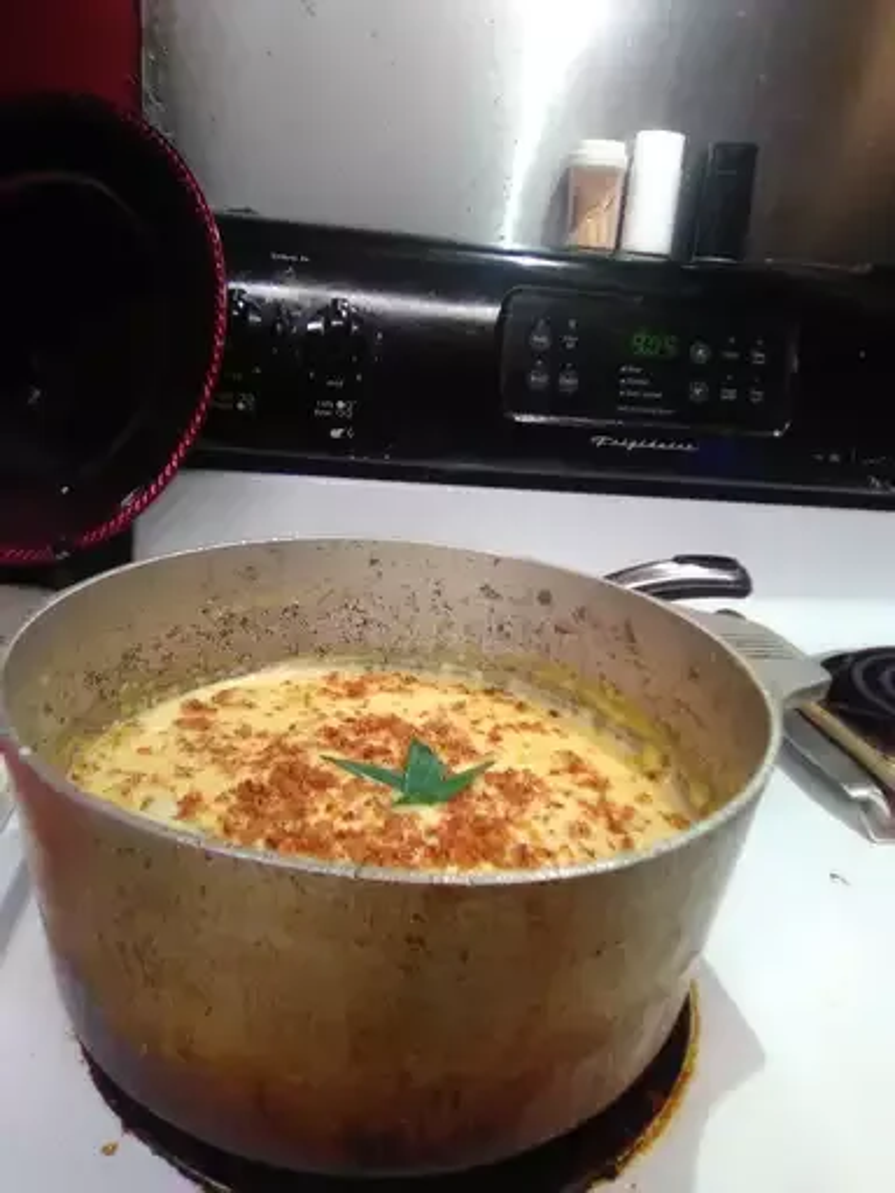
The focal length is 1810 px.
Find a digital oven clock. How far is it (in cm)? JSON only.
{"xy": [644, 364], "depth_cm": 146.0}
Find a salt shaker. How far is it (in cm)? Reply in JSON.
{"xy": [653, 194], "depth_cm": 156.5}
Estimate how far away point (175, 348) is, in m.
1.35
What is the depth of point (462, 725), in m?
1.29
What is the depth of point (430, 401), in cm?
144.7
